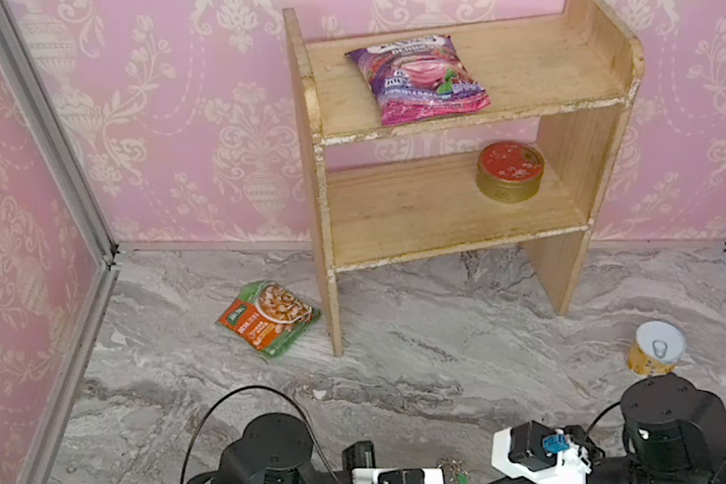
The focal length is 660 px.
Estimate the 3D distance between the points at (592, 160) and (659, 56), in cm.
22.4
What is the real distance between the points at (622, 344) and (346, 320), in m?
0.460
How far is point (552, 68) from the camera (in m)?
0.841
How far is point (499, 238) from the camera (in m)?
0.949
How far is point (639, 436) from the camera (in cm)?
50.3
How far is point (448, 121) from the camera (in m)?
0.772
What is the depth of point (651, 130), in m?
1.084
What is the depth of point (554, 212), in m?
0.989
